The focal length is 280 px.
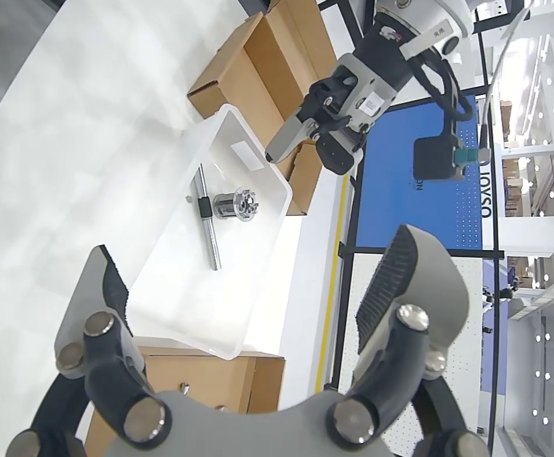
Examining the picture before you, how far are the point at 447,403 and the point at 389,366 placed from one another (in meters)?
0.025

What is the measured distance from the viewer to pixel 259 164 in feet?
1.535

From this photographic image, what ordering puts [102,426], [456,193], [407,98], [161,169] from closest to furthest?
[102,426] < [161,169] < [456,193] < [407,98]

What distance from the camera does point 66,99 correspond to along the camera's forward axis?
0.272 metres

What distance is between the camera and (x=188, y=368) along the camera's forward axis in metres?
0.416

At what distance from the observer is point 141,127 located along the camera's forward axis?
0.346m

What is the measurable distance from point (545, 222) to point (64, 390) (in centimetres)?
423.9

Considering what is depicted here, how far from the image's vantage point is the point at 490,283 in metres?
1.676

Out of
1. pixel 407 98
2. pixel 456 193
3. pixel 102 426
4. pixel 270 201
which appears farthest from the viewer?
pixel 407 98

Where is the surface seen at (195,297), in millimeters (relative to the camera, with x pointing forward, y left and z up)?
(429, 126, -109)

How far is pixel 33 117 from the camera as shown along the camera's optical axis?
0.814ft

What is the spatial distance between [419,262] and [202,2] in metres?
0.532

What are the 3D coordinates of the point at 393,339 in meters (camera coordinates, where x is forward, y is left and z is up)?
(0.072, -0.029, -0.028)

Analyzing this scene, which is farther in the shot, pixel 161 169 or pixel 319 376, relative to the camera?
pixel 319 376

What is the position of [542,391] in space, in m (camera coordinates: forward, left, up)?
(3.663, -3.583, -2.207)

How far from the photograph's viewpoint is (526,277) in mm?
3772

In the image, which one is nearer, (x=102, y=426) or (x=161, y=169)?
(x=102, y=426)

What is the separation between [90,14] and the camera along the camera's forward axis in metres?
0.282

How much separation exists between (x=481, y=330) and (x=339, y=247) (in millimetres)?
988

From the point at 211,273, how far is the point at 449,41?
16.29 inches

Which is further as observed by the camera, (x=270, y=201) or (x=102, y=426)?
(x=270, y=201)

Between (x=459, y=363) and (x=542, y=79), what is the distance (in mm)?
3958

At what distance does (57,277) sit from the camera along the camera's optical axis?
0.903ft
